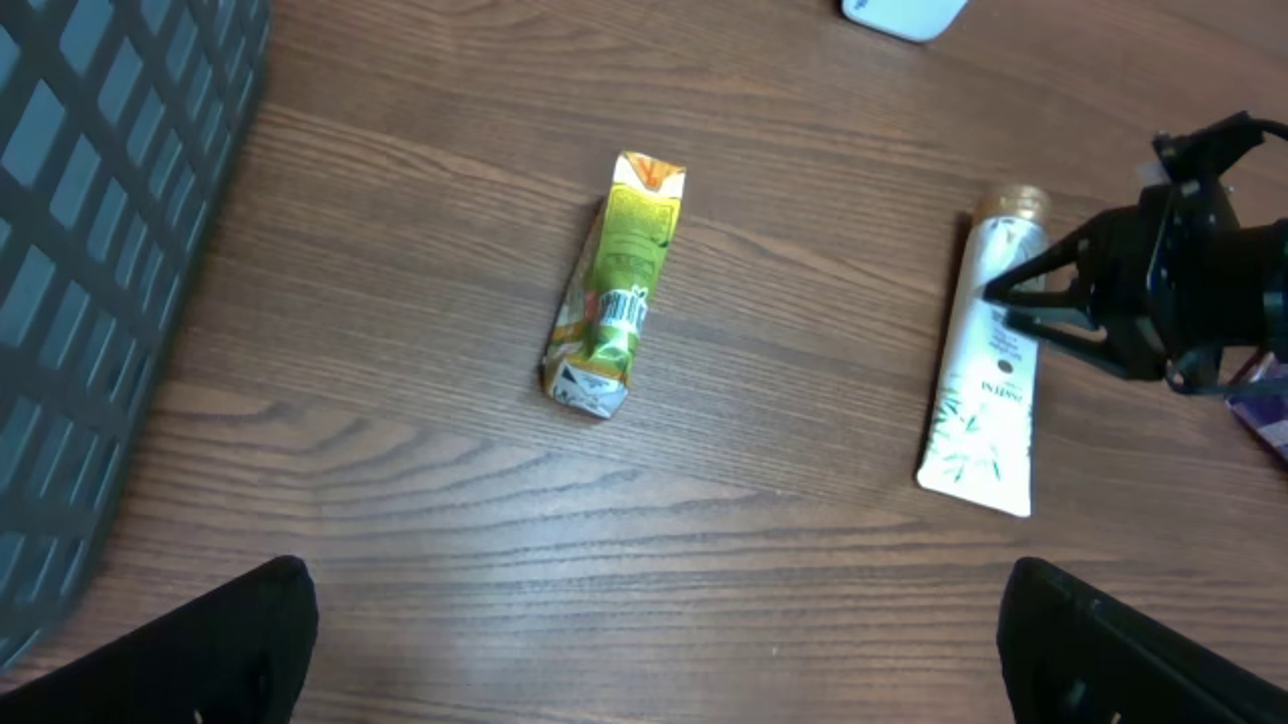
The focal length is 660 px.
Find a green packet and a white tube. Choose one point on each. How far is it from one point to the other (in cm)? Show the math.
Green packet: pixel (588, 363), depth ≈ 31.0 cm
White tube: pixel (977, 463), depth ≈ 38.9 cm
Gap across the image ≈ 23.3 cm
Depth gap = 38.9 - 31.0 = 7.9 cm
Total distance = √(gap across the image² + depth gap²) = √(23.3² + 7.9²) = 24.6 cm
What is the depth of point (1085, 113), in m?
0.550
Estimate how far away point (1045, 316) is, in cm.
37.2
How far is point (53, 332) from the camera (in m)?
0.192
